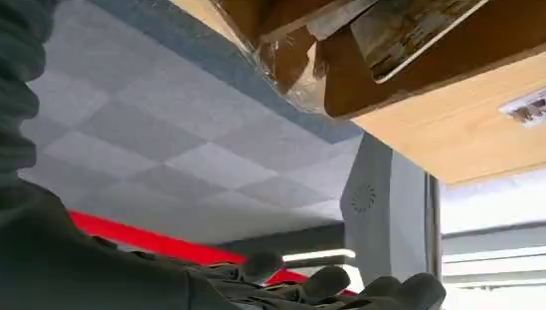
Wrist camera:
Question: Give me the depth of the spot at pixel (181, 161). Use a full sentence.
Answer: The spot at pixel (181, 161) appears at a camera distance of 2.70 metres.

Question: What's the camera's distance to the spot at pixel (108, 106)? Use a full sentence.
Answer: From the viewpoint of this photo, the spot at pixel (108, 106) is 2.17 metres away.

Question: Camera-to-spot at pixel (174, 118) range? Use a full sentence.
Answer: The spot at pixel (174, 118) lies at roughly 2.19 metres from the camera.

Question: Depth reading at the spot at pixel (533, 132)? Use a full sentence.
Answer: The estimated depth of the spot at pixel (533, 132) from the camera is 0.41 metres.

